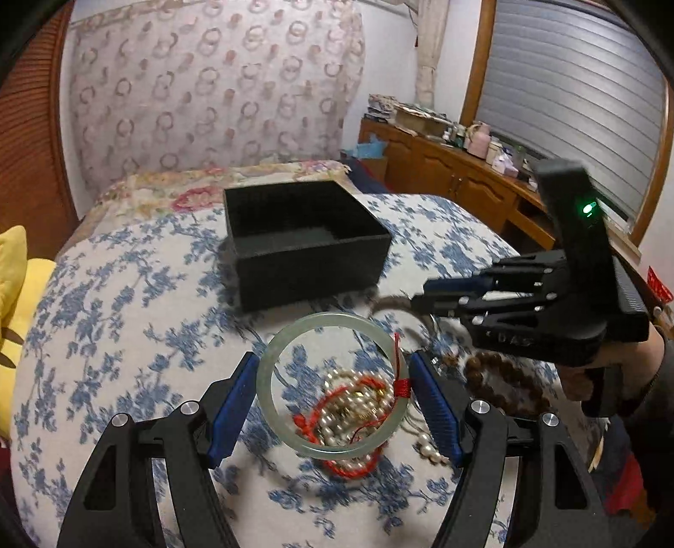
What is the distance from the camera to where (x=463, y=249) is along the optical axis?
0.34 m

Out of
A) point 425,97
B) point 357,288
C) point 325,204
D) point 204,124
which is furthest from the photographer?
point 425,97

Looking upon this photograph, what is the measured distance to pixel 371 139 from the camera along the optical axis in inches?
77.89

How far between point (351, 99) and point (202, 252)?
2167 mm

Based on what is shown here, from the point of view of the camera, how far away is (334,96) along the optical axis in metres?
1.77

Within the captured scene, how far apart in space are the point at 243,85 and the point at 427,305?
2033mm

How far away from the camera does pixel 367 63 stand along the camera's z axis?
168.4 cm

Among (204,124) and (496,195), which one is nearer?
(496,195)

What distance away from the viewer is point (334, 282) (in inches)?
8.64

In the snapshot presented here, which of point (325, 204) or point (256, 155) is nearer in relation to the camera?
point (325, 204)

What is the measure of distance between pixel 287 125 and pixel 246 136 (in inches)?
13.01

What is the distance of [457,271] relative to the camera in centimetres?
29.2

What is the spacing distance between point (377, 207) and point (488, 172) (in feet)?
3.85

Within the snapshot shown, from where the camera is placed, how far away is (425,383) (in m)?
0.09

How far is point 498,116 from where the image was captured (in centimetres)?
136.4

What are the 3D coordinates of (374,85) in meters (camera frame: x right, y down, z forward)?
(0.324, -1.659, 1.855)

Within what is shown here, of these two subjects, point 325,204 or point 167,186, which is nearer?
point 325,204

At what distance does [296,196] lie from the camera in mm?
287

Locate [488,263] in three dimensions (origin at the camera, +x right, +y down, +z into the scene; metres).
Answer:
(0.208, -0.017, 0.319)

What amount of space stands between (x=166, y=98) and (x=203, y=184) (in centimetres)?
102.6

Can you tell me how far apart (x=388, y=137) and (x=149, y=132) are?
180.8 centimetres

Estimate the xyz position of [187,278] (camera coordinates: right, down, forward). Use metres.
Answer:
(-0.141, 0.003, 0.220)

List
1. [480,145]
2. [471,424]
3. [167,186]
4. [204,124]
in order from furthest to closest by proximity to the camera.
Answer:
[204,124] → [480,145] → [167,186] → [471,424]
